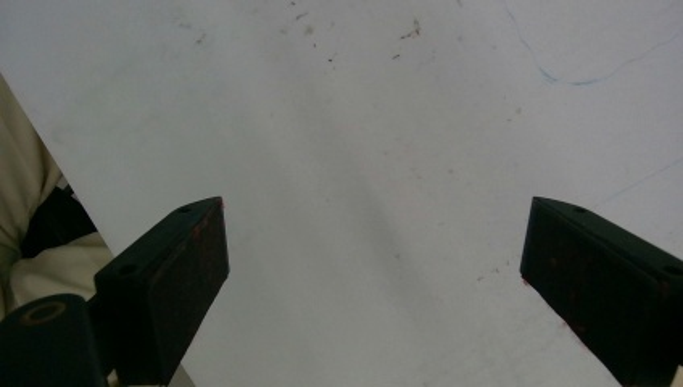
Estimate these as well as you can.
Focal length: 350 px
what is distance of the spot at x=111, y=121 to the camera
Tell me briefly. The estimated depth of the spot at x=111, y=121 from the camera is 22.7 cm.
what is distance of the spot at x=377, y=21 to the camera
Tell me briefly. The estimated depth of the spot at x=377, y=21 from the camera is 21.7 cm.
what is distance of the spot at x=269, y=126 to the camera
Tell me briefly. The estimated depth of the spot at x=269, y=126 from the camera is 22.4 cm.
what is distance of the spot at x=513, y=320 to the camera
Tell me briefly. The estimated depth of the spot at x=513, y=320 from the camera is 23.1 cm.
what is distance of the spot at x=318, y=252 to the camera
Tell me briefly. The estimated depth of the spot at x=318, y=252 from the camera is 23.0 cm.
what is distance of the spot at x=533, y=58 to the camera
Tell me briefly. The estimated depth of the spot at x=533, y=58 from the camera is 21.7 cm.
